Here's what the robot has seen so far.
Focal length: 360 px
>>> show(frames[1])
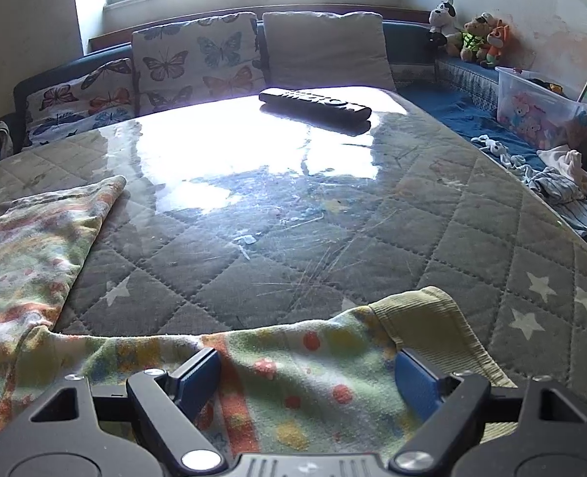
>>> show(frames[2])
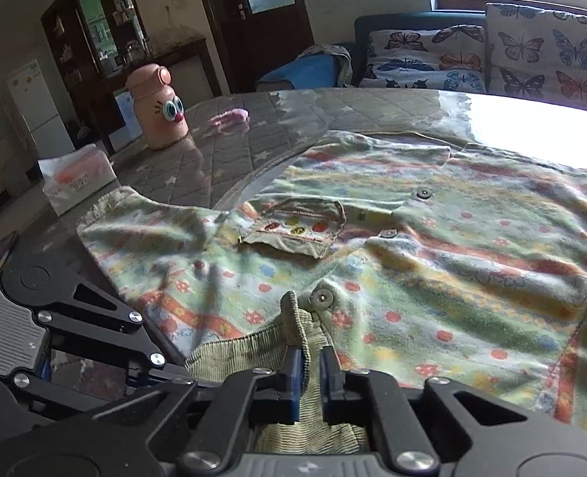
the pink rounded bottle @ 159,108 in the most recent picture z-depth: 57.6 cm
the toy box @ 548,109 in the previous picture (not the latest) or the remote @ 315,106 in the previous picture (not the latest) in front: the remote
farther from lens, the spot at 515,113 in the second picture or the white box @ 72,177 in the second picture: the white box @ 72,177 in the second picture
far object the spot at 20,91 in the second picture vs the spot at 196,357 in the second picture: the spot at 20,91 in the second picture
